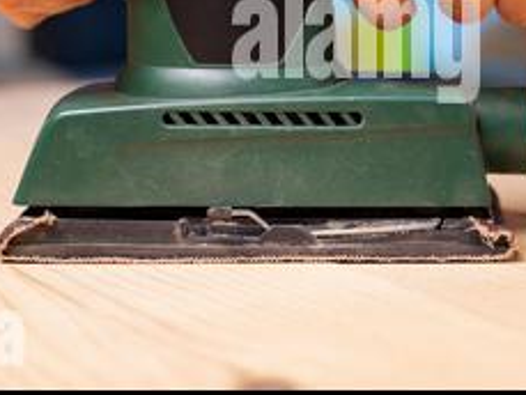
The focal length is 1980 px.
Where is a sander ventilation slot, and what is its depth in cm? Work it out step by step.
Position in the image: (263, 118)
Edge pixels: (164, 118), (361, 120)
Span in pixels = √((361 − 164)² + (120 − 118)²) = 197 px
Actual span ≈ 7.1 cm
Distance = focal length × actual span / span in pixels = 1980 × 7.1 / 197 = 71.4 cm
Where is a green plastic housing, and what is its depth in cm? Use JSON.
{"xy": [260, 118], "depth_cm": 71.1}
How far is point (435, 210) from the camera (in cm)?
72.1
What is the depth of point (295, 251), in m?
0.699
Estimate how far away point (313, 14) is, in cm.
72.7
